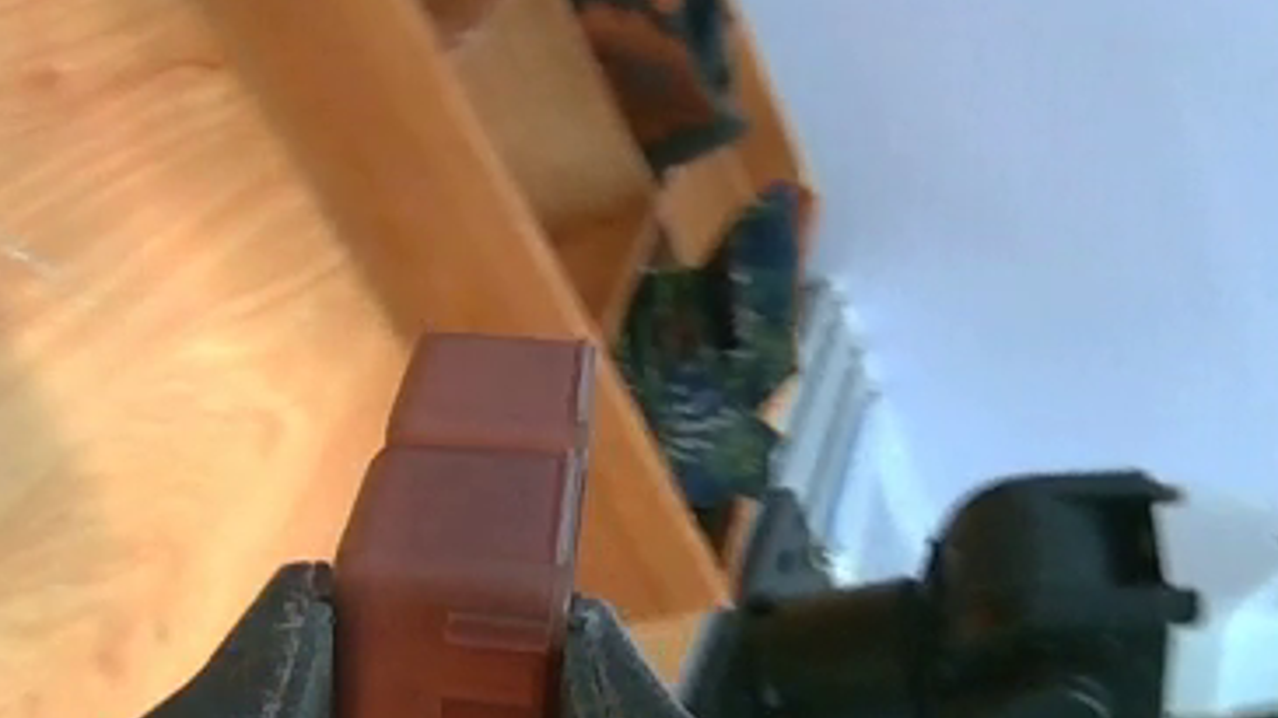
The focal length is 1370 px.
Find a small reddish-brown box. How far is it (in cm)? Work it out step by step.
Location: (453, 569)
Edge pixels: (338, 583), (564, 608)
Span in the image = √((564 − 338)² + (608 − 583)²) = 227 px
Physical span ≈ 2.1 cm
Depth = focal length × physical span ÷ span in the image = 1370 × 2.1 ÷ 227 = 12.7 cm
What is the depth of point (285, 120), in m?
0.342
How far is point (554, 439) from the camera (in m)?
0.149
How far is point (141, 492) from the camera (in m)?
0.277
